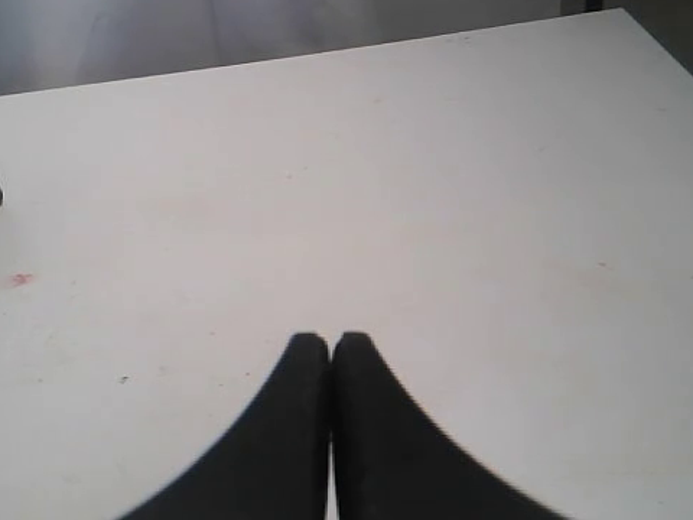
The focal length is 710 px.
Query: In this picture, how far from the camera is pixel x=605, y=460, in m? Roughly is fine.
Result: 0.31 m or so.
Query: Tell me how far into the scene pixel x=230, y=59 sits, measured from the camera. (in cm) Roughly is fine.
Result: It's 81 cm away.
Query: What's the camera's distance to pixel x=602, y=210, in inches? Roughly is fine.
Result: It's 17 in away.
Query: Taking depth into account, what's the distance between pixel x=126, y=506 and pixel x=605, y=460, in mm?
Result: Around 203 mm, point to point.
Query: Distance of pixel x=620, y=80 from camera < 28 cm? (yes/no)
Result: no
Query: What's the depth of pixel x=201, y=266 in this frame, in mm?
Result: Approximately 435 mm.
